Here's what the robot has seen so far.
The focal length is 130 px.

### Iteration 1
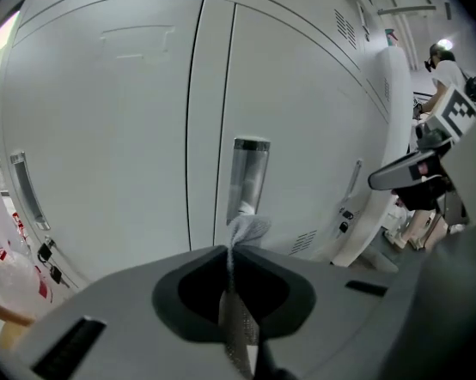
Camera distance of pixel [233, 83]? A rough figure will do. approximately 4 inches

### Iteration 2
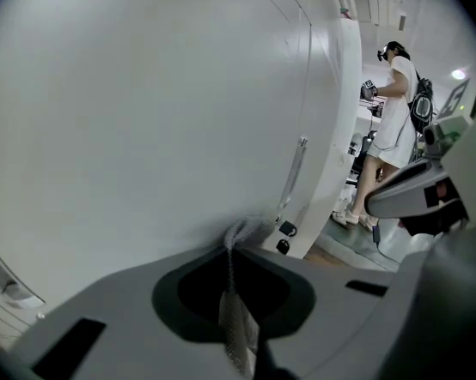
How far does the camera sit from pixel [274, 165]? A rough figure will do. approximately 5 inches
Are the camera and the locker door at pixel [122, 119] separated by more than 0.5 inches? yes
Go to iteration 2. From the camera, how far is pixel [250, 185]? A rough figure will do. approximately 4 inches
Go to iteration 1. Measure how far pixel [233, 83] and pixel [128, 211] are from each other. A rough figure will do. approximately 6 inches
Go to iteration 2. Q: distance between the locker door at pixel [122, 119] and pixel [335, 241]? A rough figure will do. approximately 39 inches
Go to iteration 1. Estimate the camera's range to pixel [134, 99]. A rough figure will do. approximately 3 inches
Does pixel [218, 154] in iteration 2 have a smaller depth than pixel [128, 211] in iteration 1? yes
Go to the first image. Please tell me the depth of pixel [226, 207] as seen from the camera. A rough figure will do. approximately 6 inches
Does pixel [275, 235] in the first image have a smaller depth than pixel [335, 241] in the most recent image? yes
